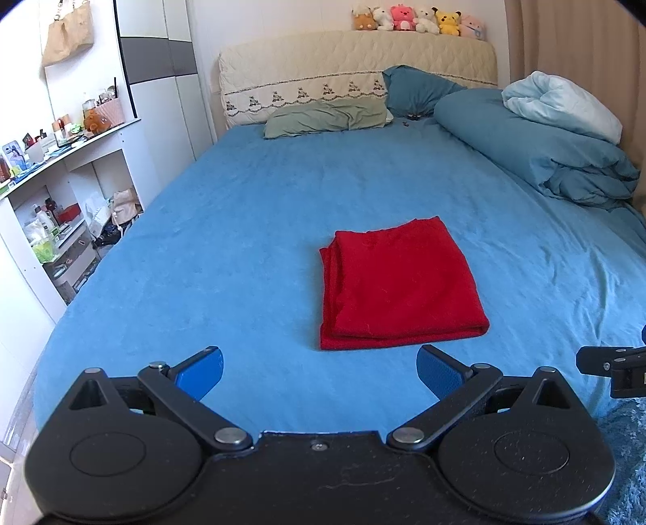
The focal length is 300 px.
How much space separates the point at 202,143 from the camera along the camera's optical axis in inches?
64.07

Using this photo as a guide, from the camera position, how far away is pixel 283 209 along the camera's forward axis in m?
0.68

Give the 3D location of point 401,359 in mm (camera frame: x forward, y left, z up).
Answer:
(334, -93, -93)

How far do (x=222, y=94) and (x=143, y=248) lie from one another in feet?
5.02

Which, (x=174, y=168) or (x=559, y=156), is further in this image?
(x=174, y=168)

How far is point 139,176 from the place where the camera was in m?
0.97

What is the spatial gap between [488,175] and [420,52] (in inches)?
50.26

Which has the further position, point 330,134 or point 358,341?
point 330,134

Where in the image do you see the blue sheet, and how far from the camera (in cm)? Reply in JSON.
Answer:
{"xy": [225, 226], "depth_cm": 64.8}

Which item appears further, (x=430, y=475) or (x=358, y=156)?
(x=358, y=156)

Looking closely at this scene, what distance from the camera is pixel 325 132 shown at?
1.29 m

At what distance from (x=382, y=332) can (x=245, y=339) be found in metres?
0.18

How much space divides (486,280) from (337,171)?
1.889ft

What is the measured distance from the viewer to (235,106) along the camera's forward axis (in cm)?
161.7

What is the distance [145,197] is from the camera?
101.9 cm

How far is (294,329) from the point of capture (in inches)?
15.33

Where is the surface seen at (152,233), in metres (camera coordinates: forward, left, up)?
(0.665, 0.435, 0.120)

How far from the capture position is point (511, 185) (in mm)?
661
